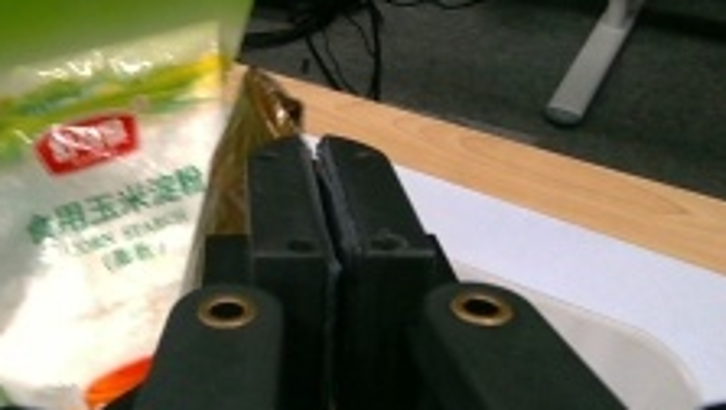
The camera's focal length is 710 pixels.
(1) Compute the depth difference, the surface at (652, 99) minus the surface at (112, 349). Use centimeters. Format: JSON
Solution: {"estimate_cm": 128.1}
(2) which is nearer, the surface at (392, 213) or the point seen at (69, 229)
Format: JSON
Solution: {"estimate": "surface at (392, 213)"}
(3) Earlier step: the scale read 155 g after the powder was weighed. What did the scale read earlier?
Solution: The scale read 155 g.
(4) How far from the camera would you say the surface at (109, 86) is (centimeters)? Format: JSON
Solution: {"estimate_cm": 25.6}
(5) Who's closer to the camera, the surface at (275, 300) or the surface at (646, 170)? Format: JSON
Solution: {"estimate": "surface at (275, 300)"}
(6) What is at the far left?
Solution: It is a bag of corn starch with green Chinese lettering.
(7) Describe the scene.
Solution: A black two-jawed gripper is in the foreground over a wood-toned table with a white surface on it. A printed plastic bag and a shiny golden packet are on the left. Dark carpet, cables and a grey metal leg are visible in the background.
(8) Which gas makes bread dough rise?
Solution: Carbon dioxide released by yeast makes bread dough rise.
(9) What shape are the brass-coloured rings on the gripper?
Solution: They are round.
